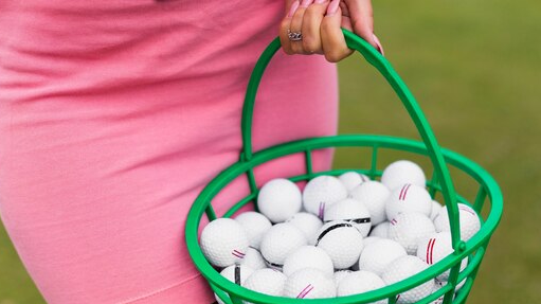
1. Point 67,22 or point 269,215, farther from camera?
Point 269,215
2. Quick one: depth of the white golf ball at 407,272? No need to be exact.
93 centimetres
3. Estimate, in the real 3D scene, the distance from the white golf ball at 407,272 to the basket handle at 399,92. No need to be exact.
16 centimetres
4. From point 38,196, how far is point 67,22? No need to be exact.
16 centimetres
5. Report the depth value at point 84,240. No need to be exact.
98 centimetres
6. Please tell me the depth of the basket handle at 399,92 as seen from the camera. No need to be exact.
87 centimetres
7. Find the distance between point 38,196 and the camera. No need to be exact.
97 centimetres
